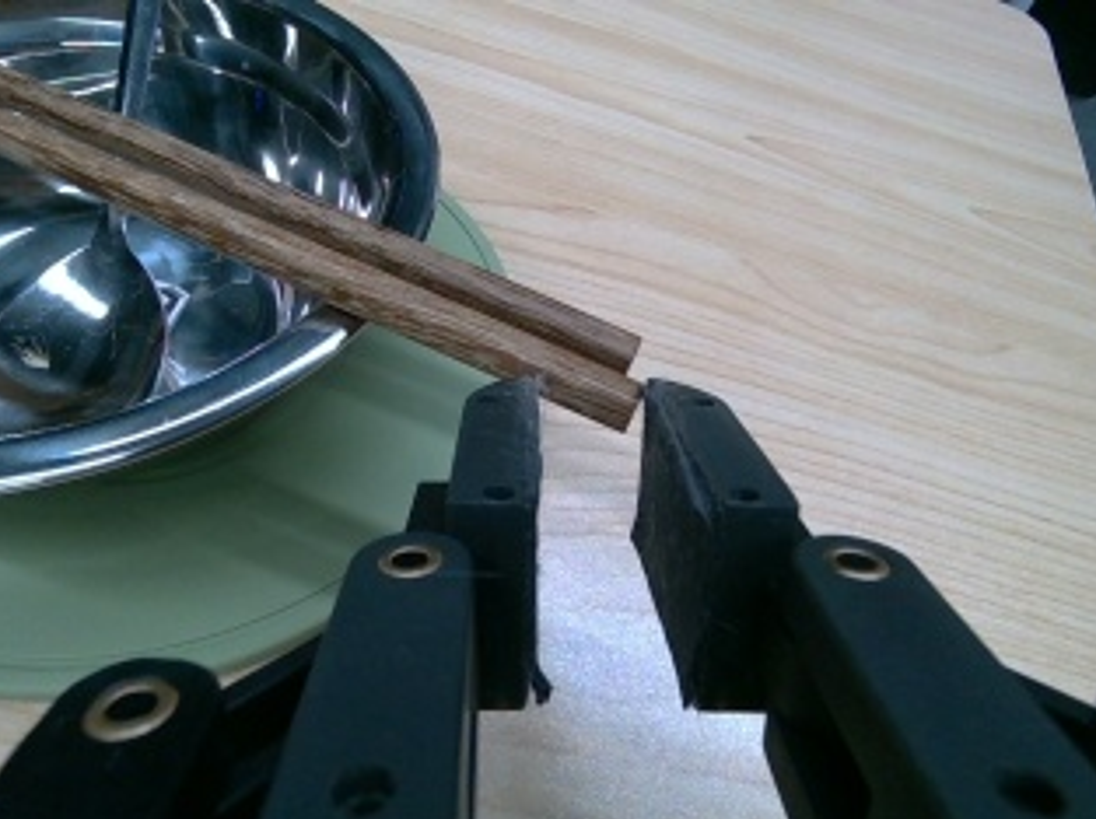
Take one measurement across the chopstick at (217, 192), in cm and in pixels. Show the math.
Physical size ≈ 1.1 cm
Opposite edges: (197, 238), (228, 167)
Size in pixels = √((228 - 197)² + (238 - 167)²) = 77 px
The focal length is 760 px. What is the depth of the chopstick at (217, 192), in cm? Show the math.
Distance = focal length × physical size / size in pixels = 760 × 1.1 / 77 = 10.9 cm
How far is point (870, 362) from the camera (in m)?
0.20
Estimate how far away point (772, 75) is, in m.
0.27
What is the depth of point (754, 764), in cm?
13.4
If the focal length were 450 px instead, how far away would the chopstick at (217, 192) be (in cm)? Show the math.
Distance = focal length × physical size / size in pixels = 450 × 1.1 / 77 = 6.4 cm
